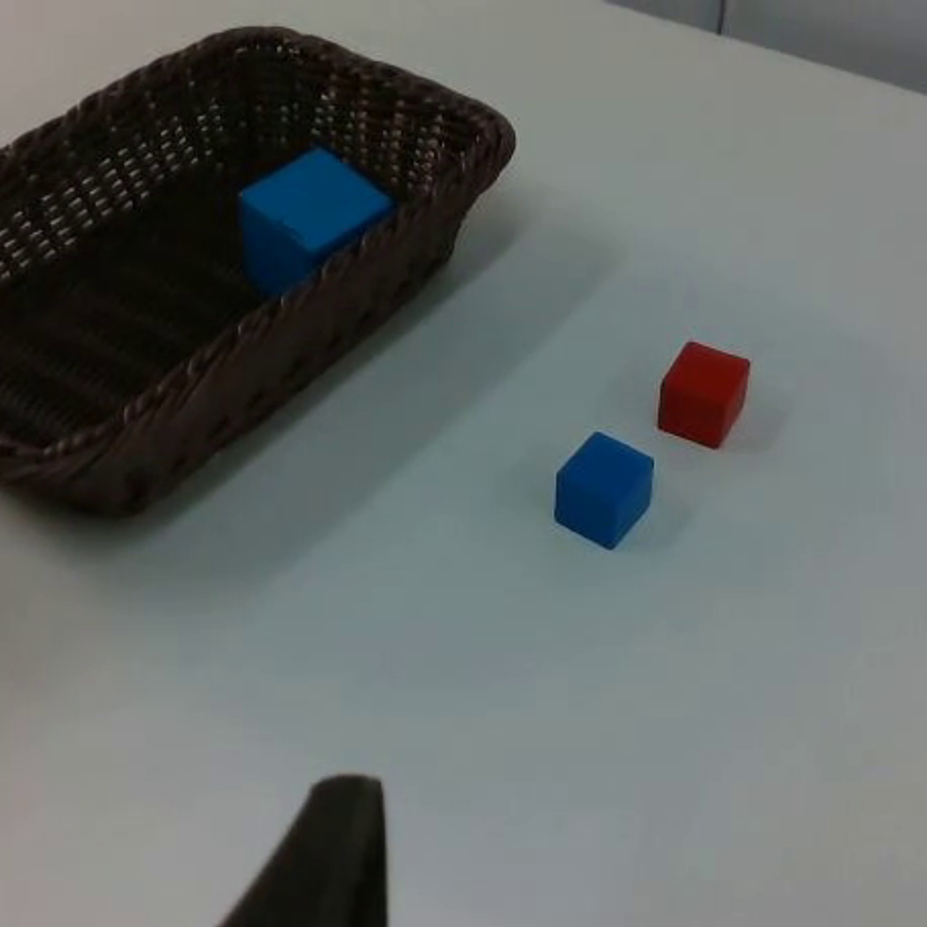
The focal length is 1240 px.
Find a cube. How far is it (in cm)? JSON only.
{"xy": [310, 214], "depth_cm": 54.0}
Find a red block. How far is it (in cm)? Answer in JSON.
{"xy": [707, 390], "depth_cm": 51.7}
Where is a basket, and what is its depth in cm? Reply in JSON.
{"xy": [225, 406], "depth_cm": 50.3}
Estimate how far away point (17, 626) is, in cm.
48.0
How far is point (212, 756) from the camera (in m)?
0.44
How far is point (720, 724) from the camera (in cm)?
44.4
